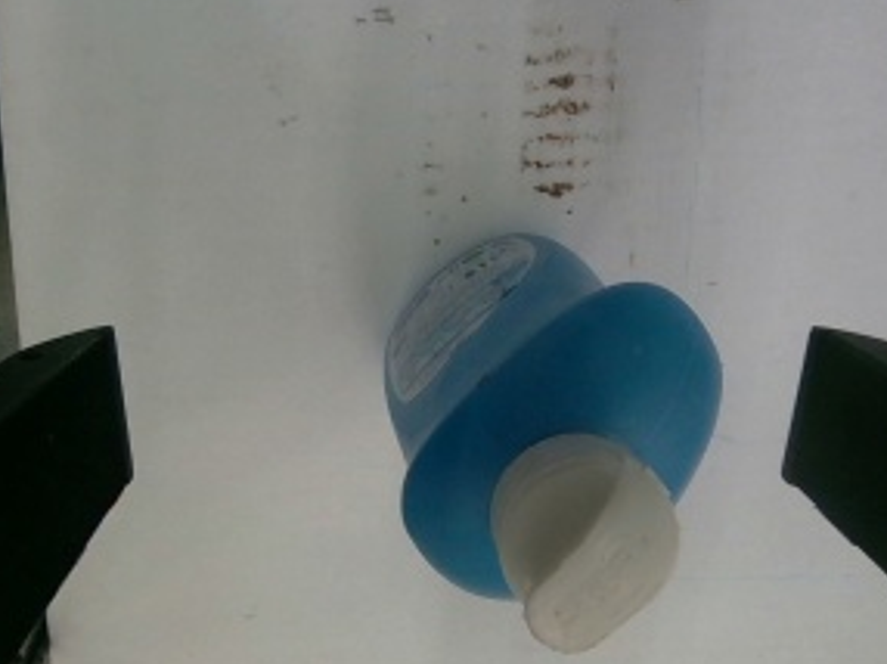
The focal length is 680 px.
Sliding the camera sideways to get the white cap at (584,516) out of the shot quickest, which way should it move, left or right?
left
If the frame stays fixed, which way must the picture move to put the white cap at (584,516) in the centre, left or right?
left
